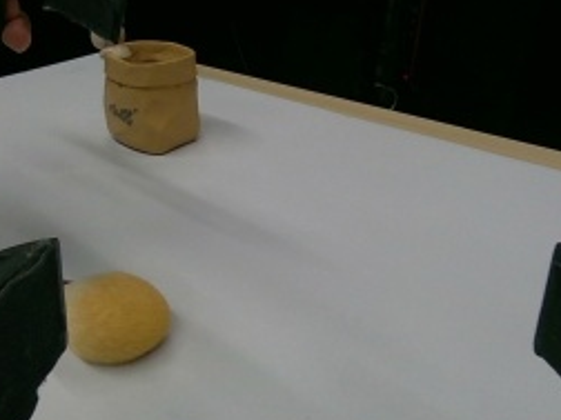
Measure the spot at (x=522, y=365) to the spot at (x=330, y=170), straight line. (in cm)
About 20.5 cm, straight-line.
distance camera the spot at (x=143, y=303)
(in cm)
Estimated at 21.5 cm.
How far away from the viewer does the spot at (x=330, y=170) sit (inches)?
15.4 in or so.
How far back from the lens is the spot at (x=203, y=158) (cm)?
It's 40.4 cm away.
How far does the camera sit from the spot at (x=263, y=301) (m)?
About 0.260 m.
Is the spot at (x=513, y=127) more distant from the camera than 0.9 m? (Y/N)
Y
